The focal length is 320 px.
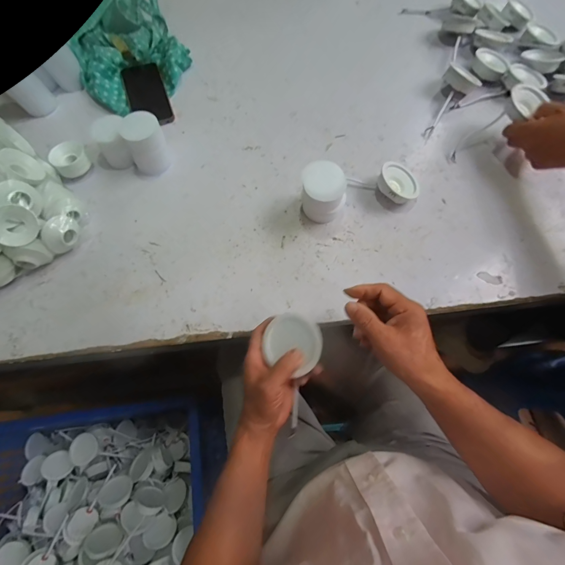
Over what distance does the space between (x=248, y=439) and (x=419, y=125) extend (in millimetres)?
588

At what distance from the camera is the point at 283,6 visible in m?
0.734

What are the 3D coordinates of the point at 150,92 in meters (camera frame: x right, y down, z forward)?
(-0.257, -0.371, 0.615)

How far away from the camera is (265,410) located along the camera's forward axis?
0.342 meters

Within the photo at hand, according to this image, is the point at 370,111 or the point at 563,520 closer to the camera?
the point at 563,520

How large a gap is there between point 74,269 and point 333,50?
651mm

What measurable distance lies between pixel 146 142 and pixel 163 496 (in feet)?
2.540

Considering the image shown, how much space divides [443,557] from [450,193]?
482 millimetres

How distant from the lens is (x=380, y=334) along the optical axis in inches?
12.50

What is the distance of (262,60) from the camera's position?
65.4cm

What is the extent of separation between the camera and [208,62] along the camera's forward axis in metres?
0.659

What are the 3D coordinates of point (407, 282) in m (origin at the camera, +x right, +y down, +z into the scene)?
(0.185, 0.000, 0.465)

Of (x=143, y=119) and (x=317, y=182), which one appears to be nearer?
(x=317, y=182)

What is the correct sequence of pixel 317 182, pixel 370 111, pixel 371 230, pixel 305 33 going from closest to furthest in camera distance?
pixel 317 182, pixel 371 230, pixel 370 111, pixel 305 33

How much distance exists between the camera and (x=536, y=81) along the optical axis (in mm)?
580

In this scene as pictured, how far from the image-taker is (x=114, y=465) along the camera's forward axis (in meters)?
0.829

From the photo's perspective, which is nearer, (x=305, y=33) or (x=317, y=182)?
(x=317, y=182)

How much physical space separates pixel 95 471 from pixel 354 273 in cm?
84.3

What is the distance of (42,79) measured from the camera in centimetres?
61.0

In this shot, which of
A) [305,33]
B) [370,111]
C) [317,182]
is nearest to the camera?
[317,182]

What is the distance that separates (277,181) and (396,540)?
0.486 m

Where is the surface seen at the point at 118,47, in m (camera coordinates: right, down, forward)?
(-0.334, -0.480, 0.643)

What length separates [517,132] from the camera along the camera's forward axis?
47.8 cm
